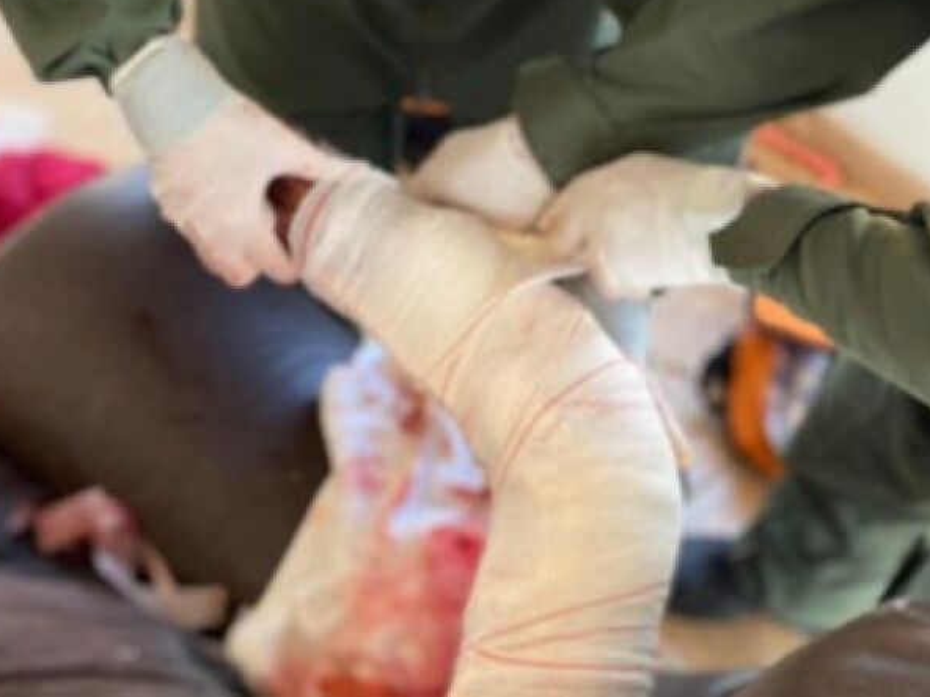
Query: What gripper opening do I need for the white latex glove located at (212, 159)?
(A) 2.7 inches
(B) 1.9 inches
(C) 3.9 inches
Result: C
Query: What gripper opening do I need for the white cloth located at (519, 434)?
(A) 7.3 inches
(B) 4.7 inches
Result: B
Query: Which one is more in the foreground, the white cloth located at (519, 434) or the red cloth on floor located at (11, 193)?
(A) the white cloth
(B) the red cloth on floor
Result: A
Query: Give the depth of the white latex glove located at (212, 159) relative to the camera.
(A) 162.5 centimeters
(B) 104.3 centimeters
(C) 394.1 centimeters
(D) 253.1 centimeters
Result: A
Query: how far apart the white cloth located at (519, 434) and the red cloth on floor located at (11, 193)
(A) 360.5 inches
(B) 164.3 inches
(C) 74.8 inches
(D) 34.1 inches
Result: D
